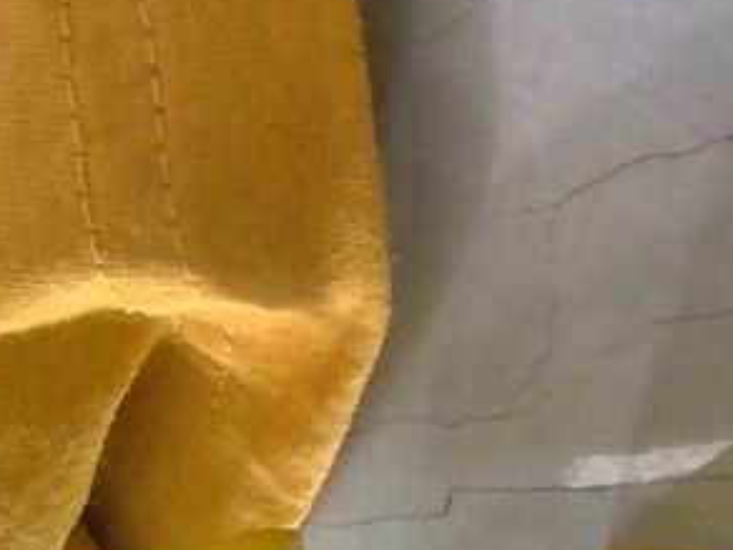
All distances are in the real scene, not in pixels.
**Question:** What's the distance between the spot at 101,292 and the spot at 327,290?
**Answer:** Just about 21 mm.

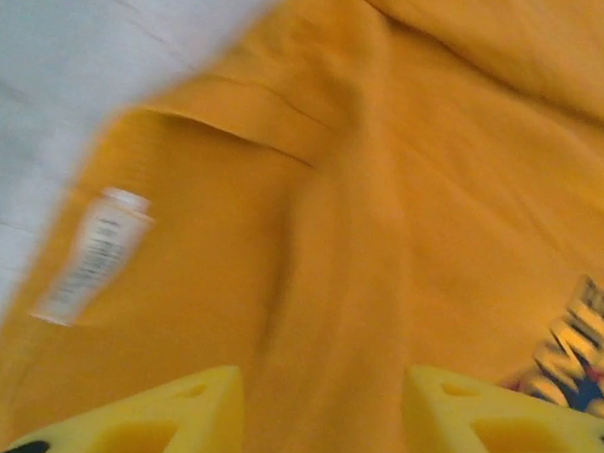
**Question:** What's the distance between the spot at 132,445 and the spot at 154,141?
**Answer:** Just about 116 mm.

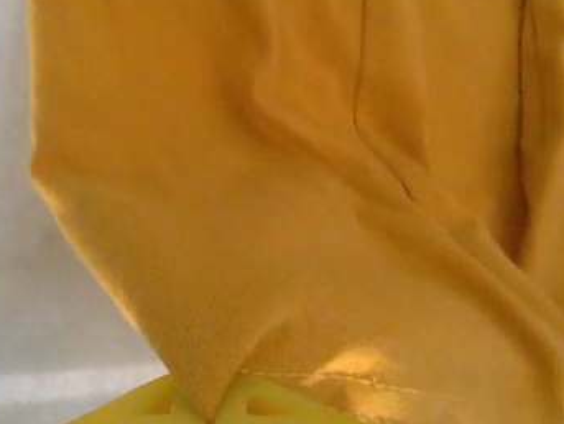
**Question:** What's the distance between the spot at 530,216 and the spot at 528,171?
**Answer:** Just about 16 mm.

